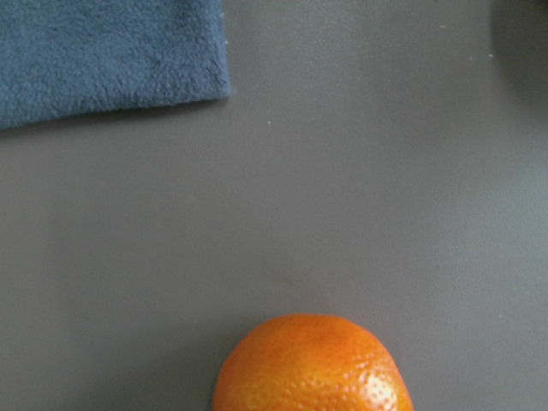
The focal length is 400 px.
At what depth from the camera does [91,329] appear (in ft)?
0.547

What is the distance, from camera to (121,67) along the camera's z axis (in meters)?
0.167

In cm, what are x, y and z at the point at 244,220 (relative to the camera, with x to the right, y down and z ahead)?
(-1.3, 0.7, 16.9)

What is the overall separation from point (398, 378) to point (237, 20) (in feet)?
0.506

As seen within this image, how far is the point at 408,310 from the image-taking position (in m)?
0.171

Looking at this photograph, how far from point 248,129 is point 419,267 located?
95mm

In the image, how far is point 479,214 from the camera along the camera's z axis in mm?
172

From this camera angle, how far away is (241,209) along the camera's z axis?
0.555 ft

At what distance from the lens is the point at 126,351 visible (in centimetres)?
16.7

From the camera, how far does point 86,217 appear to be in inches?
6.57

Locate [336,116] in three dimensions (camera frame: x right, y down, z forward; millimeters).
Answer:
(27, -38, 170)

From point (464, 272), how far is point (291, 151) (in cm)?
9.2

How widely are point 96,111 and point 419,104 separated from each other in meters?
0.139

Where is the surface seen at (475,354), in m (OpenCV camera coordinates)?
(0.088, 0.066, 0.171)

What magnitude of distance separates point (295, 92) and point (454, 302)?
0.374ft

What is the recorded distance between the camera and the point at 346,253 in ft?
0.558

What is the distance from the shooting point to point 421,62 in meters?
0.172

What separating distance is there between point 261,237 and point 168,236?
4.0cm
